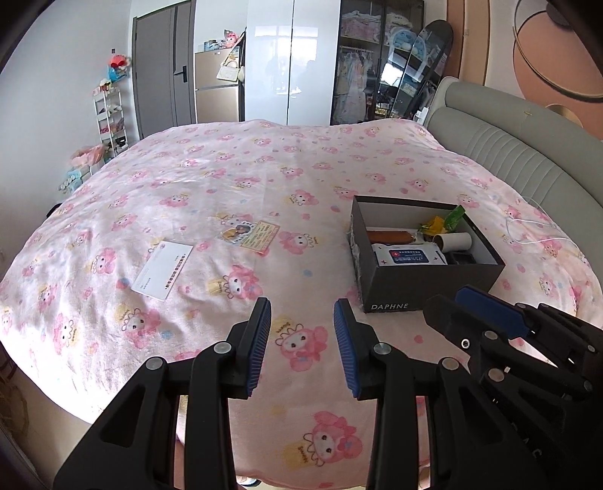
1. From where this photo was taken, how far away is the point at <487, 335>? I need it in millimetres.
Approximately 69 millimetres
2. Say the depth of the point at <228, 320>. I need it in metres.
Approximately 0.345 metres
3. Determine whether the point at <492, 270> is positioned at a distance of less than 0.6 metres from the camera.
Yes
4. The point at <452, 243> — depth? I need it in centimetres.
Approximately 43.1 centimetres
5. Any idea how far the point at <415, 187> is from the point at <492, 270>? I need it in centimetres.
Approximately 47.6 centimetres
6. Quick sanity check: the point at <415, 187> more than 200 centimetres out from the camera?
No
